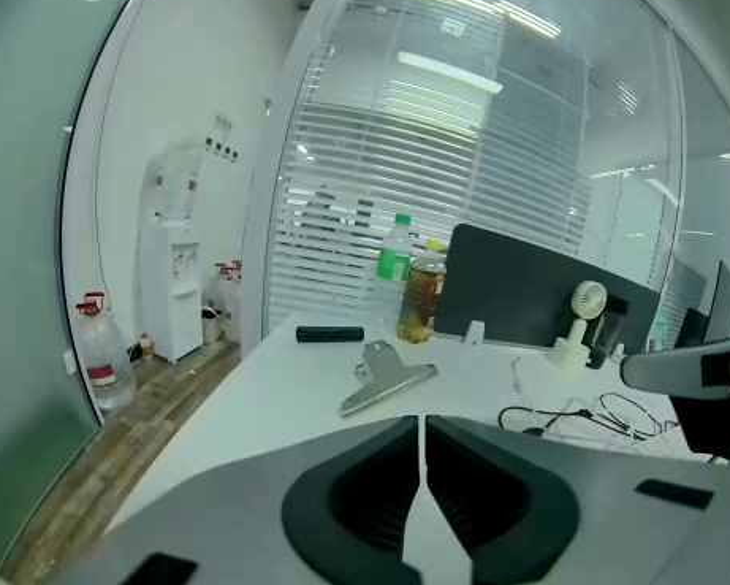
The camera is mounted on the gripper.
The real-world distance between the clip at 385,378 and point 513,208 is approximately 0.49 m.
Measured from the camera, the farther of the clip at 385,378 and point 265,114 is point 265,114.
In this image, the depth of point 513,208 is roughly 0.48 m.
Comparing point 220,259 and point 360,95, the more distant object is point 220,259.
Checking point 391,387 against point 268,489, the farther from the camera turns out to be point 391,387.
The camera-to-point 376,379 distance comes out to 0.29 m.
